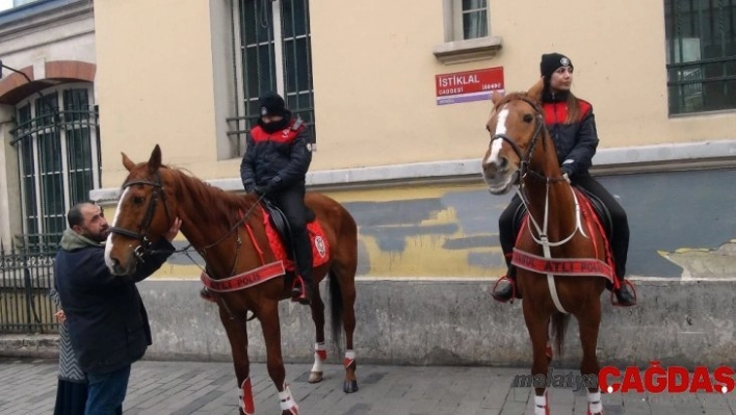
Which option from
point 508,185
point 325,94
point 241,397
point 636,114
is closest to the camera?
point 508,185

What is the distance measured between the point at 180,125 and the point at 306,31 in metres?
1.90

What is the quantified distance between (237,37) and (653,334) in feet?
18.6

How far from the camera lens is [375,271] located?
681 centimetres

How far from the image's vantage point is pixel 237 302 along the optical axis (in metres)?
4.77

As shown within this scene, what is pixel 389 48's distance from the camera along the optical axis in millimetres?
6707

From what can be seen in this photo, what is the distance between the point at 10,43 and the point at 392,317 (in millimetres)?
7549

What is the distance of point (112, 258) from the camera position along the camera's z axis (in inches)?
148

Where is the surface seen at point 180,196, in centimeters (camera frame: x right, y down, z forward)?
(-131, -8, 445)

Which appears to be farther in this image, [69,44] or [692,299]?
[69,44]

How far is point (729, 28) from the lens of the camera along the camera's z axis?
19.4ft

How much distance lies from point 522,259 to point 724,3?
3605 millimetres

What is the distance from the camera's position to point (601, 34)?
5934 millimetres

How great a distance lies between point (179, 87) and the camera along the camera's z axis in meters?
7.70

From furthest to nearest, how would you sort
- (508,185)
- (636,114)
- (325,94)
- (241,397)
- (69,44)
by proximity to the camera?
(69,44) > (325,94) > (636,114) > (241,397) > (508,185)

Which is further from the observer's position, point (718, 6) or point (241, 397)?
point (718, 6)

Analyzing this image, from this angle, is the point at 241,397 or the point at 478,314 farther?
the point at 478,314

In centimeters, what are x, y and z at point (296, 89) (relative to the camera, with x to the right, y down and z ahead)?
(-85, -140, 754)

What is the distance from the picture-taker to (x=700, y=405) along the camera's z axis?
16.4 ft

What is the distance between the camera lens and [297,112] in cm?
748

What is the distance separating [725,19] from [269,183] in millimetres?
4481

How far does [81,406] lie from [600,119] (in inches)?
196

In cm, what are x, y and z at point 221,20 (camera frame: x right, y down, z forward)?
(-177, -227, 769)
